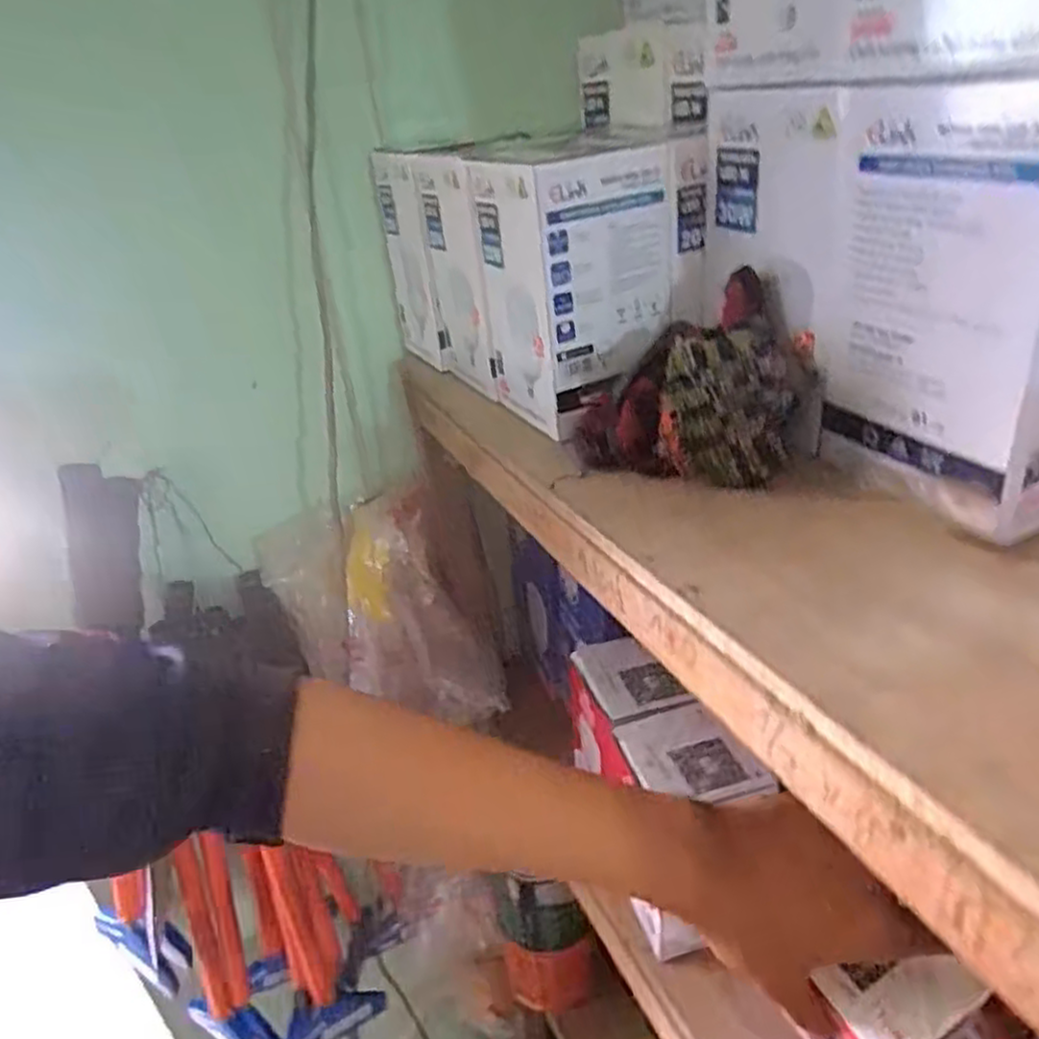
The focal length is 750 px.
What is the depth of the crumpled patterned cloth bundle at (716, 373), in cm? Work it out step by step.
Opposite edges: (583, 465), (768, 283)
Actual span ≈ 13.8 cm
Apparent span = √((768 − 583)² + (465 − 283)²) = 260 px
Distance from the camera = focal length × actual span ÷ apparent span = 750 × 13.8 ÷ 260 = 39.8 cm
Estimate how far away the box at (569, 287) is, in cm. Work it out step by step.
Opposite edges: (563, 142), (561, 439)
Actual span ≈ 18.0 cm
Apparent span = √((563 − 561)² + (439 − 142)²) = 297 px
Distance from the camera = focal length × actual span ÷ apparent span = 750 × 18.0 ÷ 297 = 45.5 cm
